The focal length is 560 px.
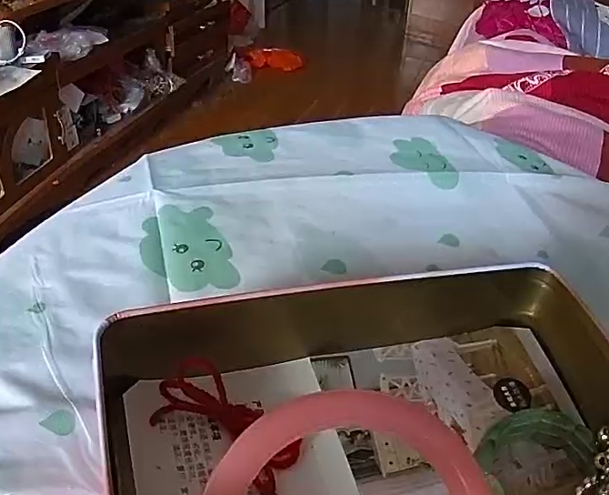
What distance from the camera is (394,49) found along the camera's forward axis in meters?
2.876

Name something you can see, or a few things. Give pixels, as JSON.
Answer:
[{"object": "tin", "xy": [110, 444]}]

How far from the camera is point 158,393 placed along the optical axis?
0.203 meters

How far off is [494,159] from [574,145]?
0.804ft

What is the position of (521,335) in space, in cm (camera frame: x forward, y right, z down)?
(25.4, 10.5, 3.7)

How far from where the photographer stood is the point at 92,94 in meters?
1.455

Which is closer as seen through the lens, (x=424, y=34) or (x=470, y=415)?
(x=470, y=415)

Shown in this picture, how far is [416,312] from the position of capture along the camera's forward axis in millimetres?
234

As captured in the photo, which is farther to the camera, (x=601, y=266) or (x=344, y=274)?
(x=601, y=266)

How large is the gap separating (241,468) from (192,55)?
189.5cm

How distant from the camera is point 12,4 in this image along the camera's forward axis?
106.4 centimetres

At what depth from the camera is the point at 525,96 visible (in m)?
0.660

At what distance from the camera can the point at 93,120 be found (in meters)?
1.458

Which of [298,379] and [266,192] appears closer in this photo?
[298,379]

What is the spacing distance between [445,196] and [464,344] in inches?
4.86

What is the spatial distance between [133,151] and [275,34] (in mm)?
1517

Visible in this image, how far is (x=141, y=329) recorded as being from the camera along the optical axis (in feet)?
0.619

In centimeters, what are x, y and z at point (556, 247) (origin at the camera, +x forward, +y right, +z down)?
(32.7, 15.8, -0.8)
